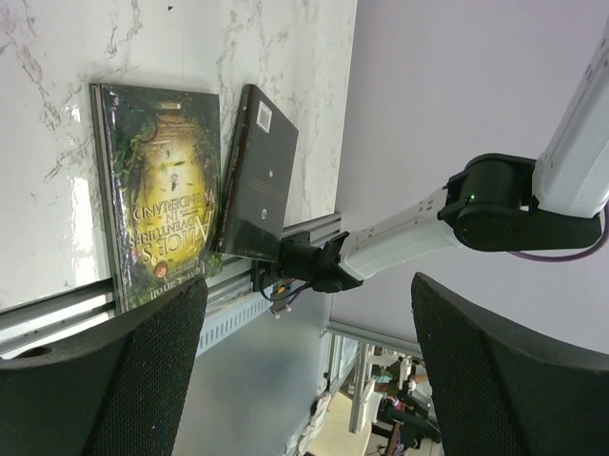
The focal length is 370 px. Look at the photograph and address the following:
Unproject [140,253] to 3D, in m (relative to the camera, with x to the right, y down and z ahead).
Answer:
(-0.160, 0.022, 0.350)

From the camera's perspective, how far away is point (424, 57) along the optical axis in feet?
2.60

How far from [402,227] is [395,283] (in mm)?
458

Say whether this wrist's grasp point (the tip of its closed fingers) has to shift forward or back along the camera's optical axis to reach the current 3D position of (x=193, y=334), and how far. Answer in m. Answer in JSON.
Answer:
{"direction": "back", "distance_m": 0.022}

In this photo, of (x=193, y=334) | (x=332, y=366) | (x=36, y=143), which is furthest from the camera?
(x=332, y=366)

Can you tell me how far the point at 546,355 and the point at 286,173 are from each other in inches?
20.94

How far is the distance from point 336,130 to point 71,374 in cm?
79.1

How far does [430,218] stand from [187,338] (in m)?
0.36

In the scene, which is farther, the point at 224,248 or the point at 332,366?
the point at 332,366

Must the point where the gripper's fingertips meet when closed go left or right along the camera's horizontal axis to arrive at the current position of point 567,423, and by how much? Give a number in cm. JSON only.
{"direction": "right", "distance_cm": 4.2}

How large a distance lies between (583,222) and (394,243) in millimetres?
205

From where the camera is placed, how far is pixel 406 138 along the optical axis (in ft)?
2.74

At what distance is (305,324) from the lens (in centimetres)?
83.2

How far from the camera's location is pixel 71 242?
303 mm

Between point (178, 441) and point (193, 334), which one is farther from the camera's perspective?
point (178, 441)

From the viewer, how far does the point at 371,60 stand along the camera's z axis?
0.83 m

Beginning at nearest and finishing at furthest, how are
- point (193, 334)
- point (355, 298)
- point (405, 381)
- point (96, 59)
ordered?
point (193, 334)
point (96, 59)
point (355, 298)
point (405, 381)

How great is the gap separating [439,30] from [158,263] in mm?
736

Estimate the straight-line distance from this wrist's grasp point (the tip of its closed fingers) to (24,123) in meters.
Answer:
0.24

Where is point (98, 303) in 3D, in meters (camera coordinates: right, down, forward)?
(-0.192, 0.067, 0.335)

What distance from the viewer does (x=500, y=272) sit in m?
0.81

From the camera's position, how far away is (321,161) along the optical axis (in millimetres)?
758

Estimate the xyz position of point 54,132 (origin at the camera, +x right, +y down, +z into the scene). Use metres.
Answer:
(-0.191, -0.073, 0.276)

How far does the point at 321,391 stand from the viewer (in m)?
1.04

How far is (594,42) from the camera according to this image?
0.68 metres

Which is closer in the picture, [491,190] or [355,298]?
[491,190]

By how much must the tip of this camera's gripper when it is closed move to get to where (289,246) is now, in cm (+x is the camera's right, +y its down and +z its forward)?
(-3.2, 1.0, 47.5)
